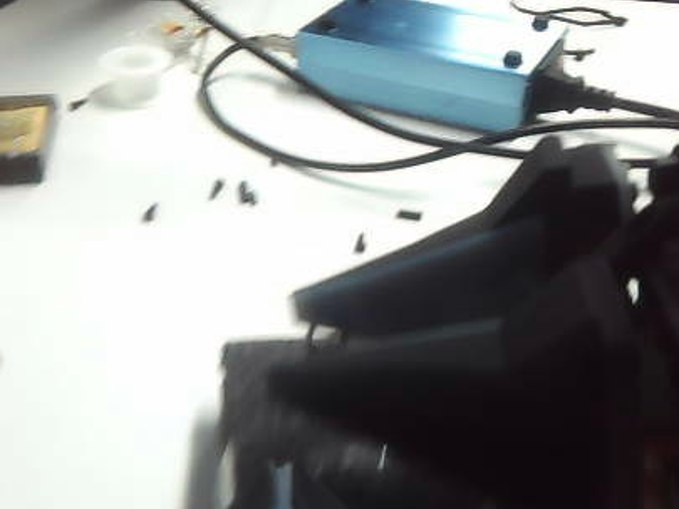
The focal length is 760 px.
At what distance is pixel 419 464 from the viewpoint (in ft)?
0.539

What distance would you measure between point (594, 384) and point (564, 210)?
2.30 inches

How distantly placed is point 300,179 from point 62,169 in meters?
0.124

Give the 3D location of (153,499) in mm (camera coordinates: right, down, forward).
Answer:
(-60, 79, 237)

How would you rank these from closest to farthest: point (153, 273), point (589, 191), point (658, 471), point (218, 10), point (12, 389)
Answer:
point (658, 471) → point (589, 191) → point (12, 389) → point (153, 273) → point (218, 10)

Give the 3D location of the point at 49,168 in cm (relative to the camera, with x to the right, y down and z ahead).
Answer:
(-15.1, -4.5, 39.0)

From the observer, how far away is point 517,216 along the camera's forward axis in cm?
18.6

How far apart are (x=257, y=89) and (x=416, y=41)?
0.099m

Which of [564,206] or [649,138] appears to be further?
[649,138]

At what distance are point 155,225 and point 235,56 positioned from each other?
0.198m

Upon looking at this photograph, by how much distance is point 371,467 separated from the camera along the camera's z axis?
19.9cm

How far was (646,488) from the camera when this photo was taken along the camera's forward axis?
143 mm

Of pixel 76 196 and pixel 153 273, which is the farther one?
pixel 76 196

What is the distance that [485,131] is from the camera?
0.435 m

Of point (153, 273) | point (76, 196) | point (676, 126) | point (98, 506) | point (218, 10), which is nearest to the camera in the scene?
point (98, 506)

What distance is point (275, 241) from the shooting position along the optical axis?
1.134 ft

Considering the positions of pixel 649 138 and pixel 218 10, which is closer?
pixel 649 138

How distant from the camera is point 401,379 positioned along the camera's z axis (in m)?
0.157

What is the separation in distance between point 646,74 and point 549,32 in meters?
0.082

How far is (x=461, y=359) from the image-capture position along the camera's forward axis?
151 mm

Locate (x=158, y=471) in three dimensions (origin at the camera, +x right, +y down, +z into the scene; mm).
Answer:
(-60, 72, 245)

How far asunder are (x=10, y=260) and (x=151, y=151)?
0.108 meters

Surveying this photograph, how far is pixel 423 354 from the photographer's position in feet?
0.510
